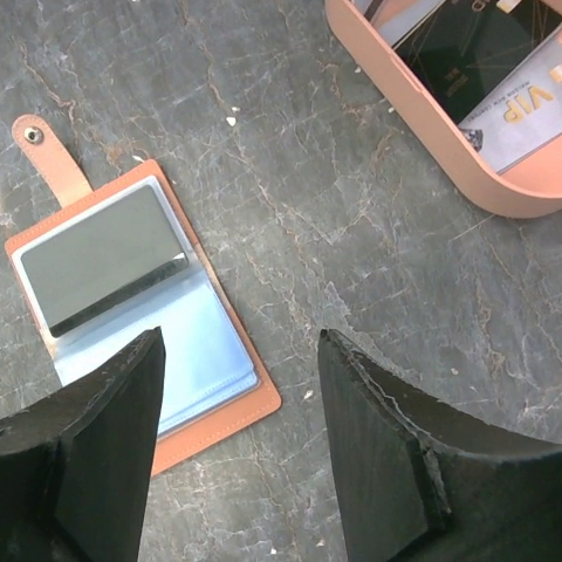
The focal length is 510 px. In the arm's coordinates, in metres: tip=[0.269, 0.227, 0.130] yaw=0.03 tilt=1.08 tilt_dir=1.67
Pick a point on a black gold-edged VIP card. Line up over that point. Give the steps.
Black gold-edged VIP card: at (480, 35)
Going straight down, the gripper lands at: (269, 358)
Error right in the picture ≈ 0.114 m
Error up in the picture ≈ 0.169 m
Picture right, in the arm's axes = (cos(yaw), sin(yaw)) = (cos(0.03), sin(0.03)) = (1.000, 0.030)
Picture up, in the arm's axes = (-sin(yaw), cos(yaw)) = (-0.030, 1.000)
Move = error right × picture right + error up × picture up = 0.114 × (1.000, 0.030) + 0.169 × (-0.030, 1.000) = (0.109, 0.172) m
Goal = tip + move = (0.269, 0.227) + (0.109, 0.172) = (0.378, 0.399) m
Length of the move = √(0.109² + 0.172²) = 0.204 m
Already lined up (within 0.02 m)? 0.204 ≥ 0.02, so no
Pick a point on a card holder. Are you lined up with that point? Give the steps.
Card holder: at (218, 397)
Going straight down, the gripper lands at: (269, 358)
Error right in the picture ≈ -0.027 m
Error up in the picture ≈ -0.020 m
Picture right, in the arm's axes = (cos(yaw), sin(yaw)) = (cos(0.03), sin(0.03)) = (1.000, 0.030)
Picture up, in the arm's axes = (-sin(yaw), cos(yaw)) = (-0.030, 1.000)
Move = error right × picture right + error up × picture up = -0.027 × (1.000, 0.030) + (-0.020) × (-0.030, 1.000) = (-0.026, -0.021) m
Goal = tip + move = (0.269, 0.227) + (-0.026, -0.021) = (0.243, 0.206) m
Length of the move = √((-0.026)² + (-0.021)²) = 0.033 m
Lined up (within 0.02 m)? 0.033 ≥ 0.02, so no
